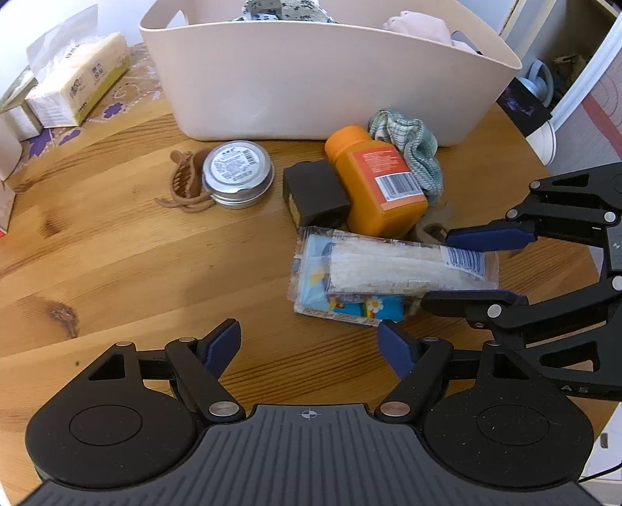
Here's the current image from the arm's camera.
Q1. Pixel (105, 160) and the black box located at (315, 195): which is further from the camera?
A1. pixel (105, 160)

Q2. How much is the distance from the green checked cloth located at (412, 144) to the orange bottle located at (377, 183)?
A2. 3.7 centimeters

Q3. Work out how far the orange bottle located at (377, 183) is from the camera's viewpoint.
A3. 16.2 centimeters

Q4. Which is the closer of the two, the round tin located at (237, 173) or the green checked cloth located at (412, 144)?
A4. the green checked cloth

Q5. I'd like the distance from the camera to the round wooden table located at (136, 253).
A5. 18.8 centimeters

